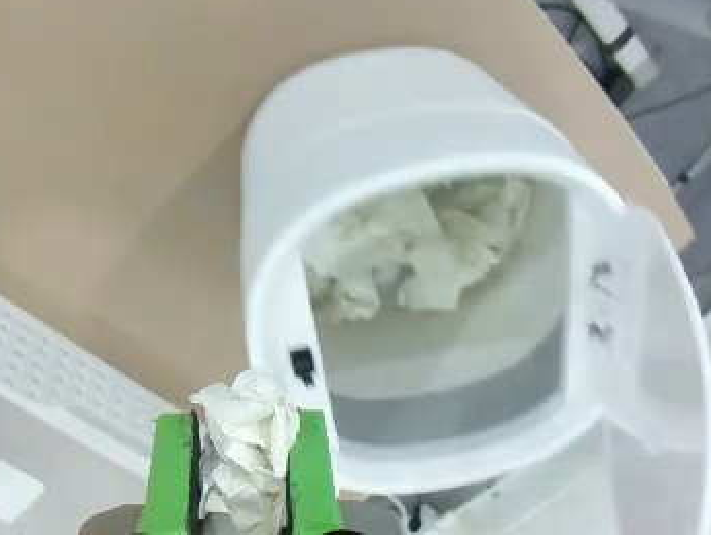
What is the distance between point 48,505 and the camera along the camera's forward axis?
42.9 cm

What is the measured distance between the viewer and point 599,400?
0.260 m

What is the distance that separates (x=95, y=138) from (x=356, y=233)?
0.127 m

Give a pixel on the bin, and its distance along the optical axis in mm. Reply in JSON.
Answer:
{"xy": [282, 171], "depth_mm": 249}

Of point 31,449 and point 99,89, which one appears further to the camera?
point 31,449

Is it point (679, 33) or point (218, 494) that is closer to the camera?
point (218, 494)

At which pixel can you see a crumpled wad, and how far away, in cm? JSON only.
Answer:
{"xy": [247, 402], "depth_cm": 14.4}

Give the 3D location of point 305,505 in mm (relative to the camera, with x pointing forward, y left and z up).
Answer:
(121, 8, -40)

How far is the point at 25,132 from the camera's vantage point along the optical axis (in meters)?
0.317

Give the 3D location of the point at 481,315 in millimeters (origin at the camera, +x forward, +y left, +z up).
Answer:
(344, -59, -22)

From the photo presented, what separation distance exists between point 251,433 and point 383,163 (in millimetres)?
100

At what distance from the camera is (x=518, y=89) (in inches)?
13.50

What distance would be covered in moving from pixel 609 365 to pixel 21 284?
0.280 metres

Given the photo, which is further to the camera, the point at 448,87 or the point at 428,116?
the point at 448,87

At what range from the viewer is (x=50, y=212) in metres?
0.338

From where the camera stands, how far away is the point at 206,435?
5.62 inches

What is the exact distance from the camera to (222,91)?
0.323m

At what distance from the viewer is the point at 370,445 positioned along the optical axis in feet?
0.911

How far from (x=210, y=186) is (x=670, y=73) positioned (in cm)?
121.0
